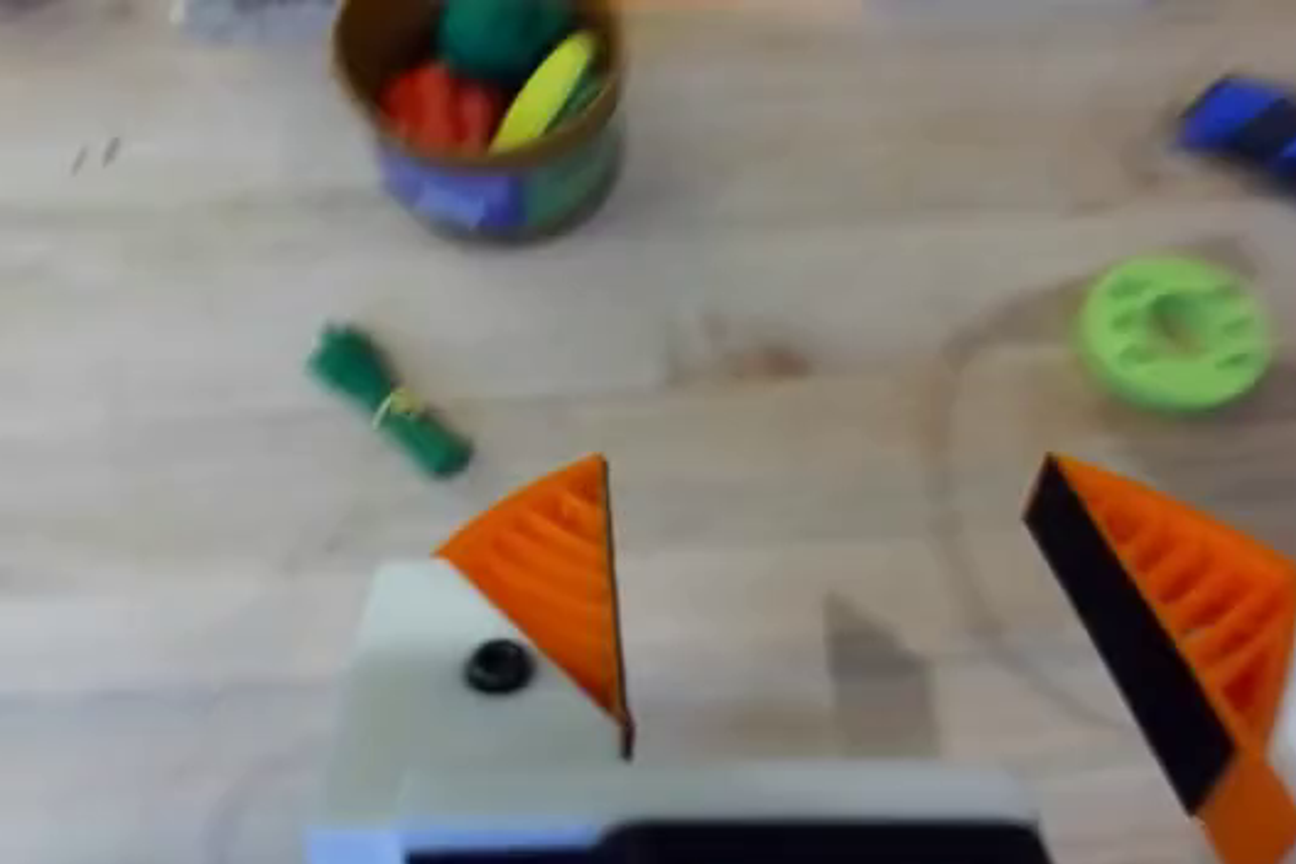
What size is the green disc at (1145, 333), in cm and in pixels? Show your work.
Actual size: about 9.6 cm
Opposite edges: (1078, 333), (1270, 333)
Size in the image = 1270 - 1078 = 192 px
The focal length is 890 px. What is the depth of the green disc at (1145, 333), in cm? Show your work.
Depth = focal length * actual size / size in the image = 890 * 9.6 / 192 = 44.5 cm
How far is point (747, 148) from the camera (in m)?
0.52
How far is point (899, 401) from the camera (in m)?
0.47
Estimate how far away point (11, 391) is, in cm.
46.8
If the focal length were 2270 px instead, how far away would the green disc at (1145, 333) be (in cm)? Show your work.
Depth = focal length * actual size / size in the image = 2270 * 9.6 / 192 = 113.5 cm
